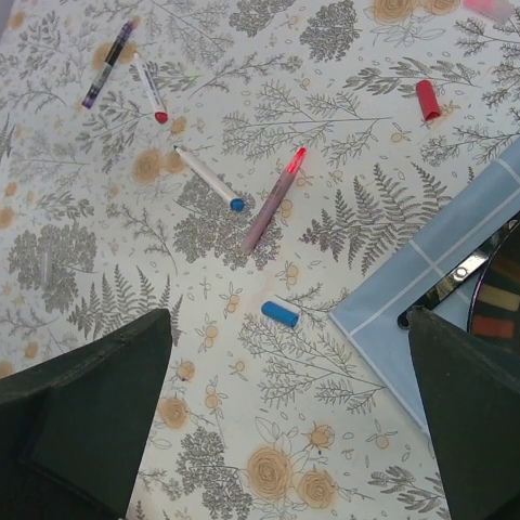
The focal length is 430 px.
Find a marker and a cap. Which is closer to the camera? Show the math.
Marker: at (198, 167), depth ≈ 41.2 cm
Cap: at (270, 309), depth ≈ 35.7 cm
Depths: 35.7 < 41.2
Closer to the camera: cap
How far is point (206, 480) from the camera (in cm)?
36.2
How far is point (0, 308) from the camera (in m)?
0.518
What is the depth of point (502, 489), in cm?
8.3
